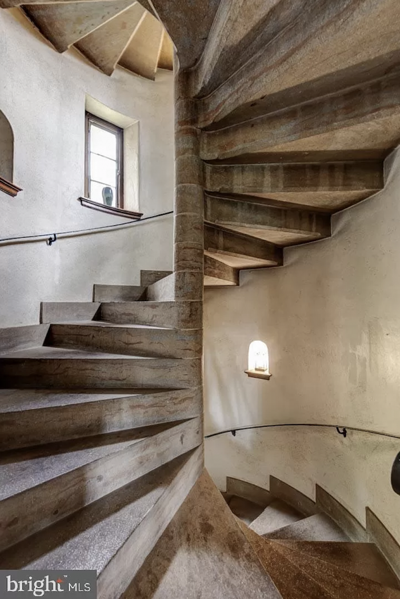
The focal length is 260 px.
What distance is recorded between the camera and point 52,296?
2234mm

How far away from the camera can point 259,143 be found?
5.13 ft

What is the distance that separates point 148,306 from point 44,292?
1004mm

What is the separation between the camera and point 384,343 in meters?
1.75

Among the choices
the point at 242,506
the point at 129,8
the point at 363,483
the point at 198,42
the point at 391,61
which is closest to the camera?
the point at 391,61

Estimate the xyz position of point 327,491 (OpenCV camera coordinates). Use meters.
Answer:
(1.13, 1.70, 2.32)

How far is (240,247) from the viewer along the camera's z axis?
2221mm

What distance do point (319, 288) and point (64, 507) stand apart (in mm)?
2276

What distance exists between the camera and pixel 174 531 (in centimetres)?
121

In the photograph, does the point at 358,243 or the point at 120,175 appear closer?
the point at 358,243

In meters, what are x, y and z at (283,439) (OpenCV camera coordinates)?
(0.88, 1.47, 2.76)

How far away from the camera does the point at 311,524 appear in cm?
224

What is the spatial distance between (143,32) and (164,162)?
3.81 feet

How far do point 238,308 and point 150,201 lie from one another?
1.60m

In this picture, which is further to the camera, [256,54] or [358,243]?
[358,243]

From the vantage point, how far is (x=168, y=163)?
311 centimetres

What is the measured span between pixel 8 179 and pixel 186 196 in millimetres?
1309

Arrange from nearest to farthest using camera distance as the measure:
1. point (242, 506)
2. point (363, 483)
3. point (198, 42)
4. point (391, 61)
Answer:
point (391, 61)
point (198, 42)
point (363, 483)
point (242, 506)

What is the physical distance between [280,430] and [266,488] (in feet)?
2.40

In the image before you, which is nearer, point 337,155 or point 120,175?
point 337,155

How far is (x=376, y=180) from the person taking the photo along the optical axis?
5.66 feet

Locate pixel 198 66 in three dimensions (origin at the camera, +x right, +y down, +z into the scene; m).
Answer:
(-0.01, -1.52, 1.72)

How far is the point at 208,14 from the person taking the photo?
1.45 meters
